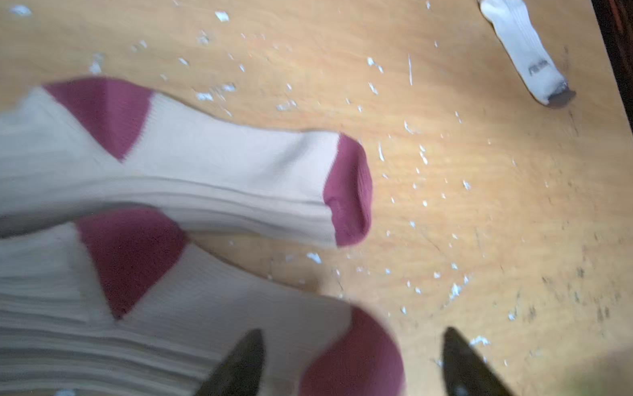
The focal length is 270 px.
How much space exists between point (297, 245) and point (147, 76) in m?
0.132

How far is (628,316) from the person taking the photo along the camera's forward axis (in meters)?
0.260

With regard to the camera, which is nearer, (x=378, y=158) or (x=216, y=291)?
(x=216, y=291)

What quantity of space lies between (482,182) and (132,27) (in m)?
0.284

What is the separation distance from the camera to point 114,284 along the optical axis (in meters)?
0.144

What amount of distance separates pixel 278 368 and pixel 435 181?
16.9cm

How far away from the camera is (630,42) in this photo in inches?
14.90

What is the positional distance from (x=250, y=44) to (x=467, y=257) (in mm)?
226

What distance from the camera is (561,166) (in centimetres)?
27.3

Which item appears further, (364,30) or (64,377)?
(364,30)

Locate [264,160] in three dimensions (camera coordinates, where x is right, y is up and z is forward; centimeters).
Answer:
(-3.3, 2.3, 17.9)

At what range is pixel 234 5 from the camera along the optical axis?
7.67 inches

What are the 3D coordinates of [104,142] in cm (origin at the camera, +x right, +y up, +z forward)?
(-10.9, 2.8, 15.1)

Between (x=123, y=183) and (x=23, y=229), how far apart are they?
4.3 centimetres

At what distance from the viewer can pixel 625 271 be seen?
27.3cm

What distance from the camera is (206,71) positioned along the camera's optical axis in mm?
180

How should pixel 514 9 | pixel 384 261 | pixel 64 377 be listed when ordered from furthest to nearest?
pixel 514 9 → pixel 384 261 → pixel 64 377

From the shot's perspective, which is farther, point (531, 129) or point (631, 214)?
point (631, 214)

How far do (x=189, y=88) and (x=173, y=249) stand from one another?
0.093 meters

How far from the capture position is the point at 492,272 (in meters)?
0.218

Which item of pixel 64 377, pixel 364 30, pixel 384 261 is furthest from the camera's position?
pixel 364 30

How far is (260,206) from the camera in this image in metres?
0.173

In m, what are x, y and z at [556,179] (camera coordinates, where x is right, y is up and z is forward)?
(0.260, 0.019, 0.266)
